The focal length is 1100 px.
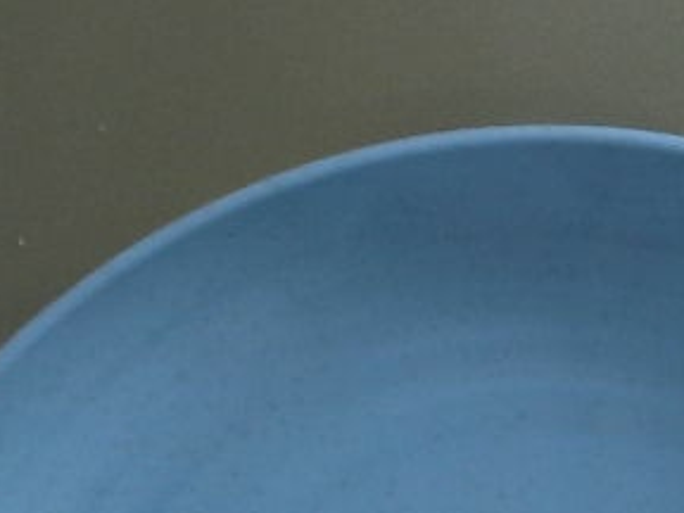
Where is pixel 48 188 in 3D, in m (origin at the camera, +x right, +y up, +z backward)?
(-0.052, 0.012, -0.203)

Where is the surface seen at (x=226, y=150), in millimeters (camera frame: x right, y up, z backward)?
(-20, 19, -198)

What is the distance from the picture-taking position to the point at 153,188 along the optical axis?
0.200m

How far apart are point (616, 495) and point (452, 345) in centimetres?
3.6

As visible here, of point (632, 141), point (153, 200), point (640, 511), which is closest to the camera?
point (632, 141)

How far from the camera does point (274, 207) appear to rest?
0.164 meters

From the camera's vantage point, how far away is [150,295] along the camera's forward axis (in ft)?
0.555

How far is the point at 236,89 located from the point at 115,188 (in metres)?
0.028

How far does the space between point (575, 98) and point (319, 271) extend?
5.6cm

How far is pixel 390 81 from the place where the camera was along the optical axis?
195 mm

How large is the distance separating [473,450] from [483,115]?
0.058 metres

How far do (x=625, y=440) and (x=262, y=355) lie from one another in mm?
61

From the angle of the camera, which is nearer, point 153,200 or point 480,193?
point 480,193

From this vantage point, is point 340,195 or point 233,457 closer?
point 340,195

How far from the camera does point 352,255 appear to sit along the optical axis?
172 millimetres

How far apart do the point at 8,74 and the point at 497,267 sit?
0.317 ft

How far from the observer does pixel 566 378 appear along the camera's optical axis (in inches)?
7.09

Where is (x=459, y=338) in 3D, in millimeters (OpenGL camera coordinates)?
(19, -13, -181)

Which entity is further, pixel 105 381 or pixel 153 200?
pixel 153 200

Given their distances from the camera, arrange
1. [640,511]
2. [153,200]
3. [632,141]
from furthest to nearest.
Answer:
1. [153,200]
2. [640,511]
3. [632,141]

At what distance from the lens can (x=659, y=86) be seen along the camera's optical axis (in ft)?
0.614

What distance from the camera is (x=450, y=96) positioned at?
0.193 metres

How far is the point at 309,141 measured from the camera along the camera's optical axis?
196mm
